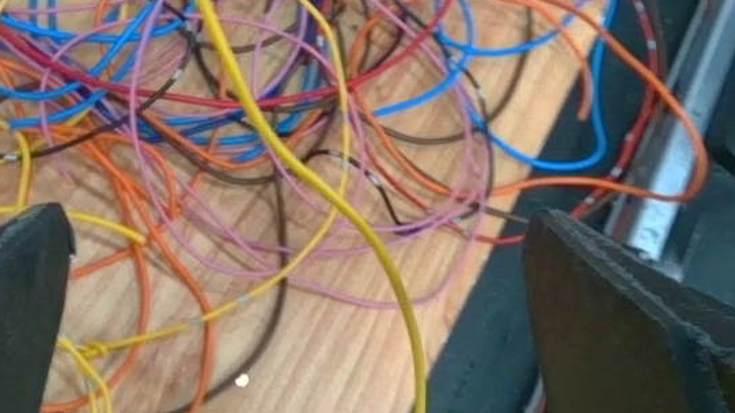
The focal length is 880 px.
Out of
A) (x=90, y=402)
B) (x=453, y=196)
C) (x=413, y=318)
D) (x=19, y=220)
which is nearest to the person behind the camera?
(x=19, y=220)

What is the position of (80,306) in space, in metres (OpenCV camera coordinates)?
(-0.075, 0.026, 0.227)

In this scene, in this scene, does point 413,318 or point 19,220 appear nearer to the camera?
point 19,220

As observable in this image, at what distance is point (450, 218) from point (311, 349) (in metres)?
0.06

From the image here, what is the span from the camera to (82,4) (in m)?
0.24

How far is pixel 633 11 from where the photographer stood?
12.89 inches

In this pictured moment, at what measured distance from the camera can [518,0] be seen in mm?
296

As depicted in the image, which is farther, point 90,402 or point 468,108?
point 468,108

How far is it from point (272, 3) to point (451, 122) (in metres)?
0.07

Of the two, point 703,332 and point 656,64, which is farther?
point 656,64

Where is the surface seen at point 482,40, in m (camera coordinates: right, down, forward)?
(0.038, -0.056, 0.295)

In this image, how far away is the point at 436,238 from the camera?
0.27 meters

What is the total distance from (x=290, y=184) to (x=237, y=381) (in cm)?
5.6

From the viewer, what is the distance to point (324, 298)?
25.1 cm

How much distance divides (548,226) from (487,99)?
0.16m

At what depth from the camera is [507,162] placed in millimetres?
285

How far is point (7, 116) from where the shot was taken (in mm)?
232

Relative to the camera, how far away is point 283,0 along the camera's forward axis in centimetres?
26.8

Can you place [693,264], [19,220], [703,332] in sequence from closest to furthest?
1. [703,332]
2. [19,220]
3. [693,264]

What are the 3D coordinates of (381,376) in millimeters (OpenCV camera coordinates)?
(3, 47, 251)

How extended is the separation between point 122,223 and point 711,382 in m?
0.18

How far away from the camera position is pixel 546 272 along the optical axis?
136 mm

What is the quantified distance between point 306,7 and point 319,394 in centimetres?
11.2
